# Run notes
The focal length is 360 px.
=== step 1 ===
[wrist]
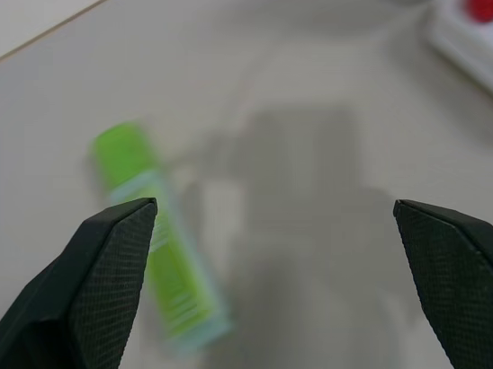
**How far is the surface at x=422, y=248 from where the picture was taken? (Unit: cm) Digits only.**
8.7

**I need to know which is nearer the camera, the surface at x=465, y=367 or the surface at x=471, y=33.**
surface at x=465, y=367

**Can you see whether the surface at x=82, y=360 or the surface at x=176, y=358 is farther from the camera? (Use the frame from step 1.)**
surface at x=176, y=358

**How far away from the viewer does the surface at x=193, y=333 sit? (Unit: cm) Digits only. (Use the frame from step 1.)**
15.2

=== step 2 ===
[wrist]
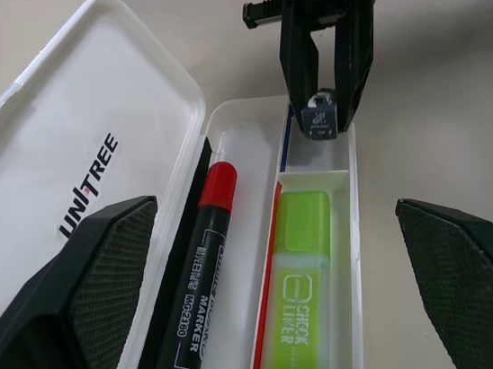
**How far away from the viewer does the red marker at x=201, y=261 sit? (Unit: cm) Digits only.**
15.9

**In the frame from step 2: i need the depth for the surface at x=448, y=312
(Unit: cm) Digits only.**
7.6

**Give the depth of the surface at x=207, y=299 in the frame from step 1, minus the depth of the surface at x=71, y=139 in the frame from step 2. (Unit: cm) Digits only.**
2.6

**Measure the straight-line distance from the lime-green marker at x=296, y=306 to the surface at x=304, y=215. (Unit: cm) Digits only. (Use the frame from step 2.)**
4.3

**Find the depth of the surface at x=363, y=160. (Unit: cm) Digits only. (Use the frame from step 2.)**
18.6

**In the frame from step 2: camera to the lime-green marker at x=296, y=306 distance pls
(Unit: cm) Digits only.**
14.6

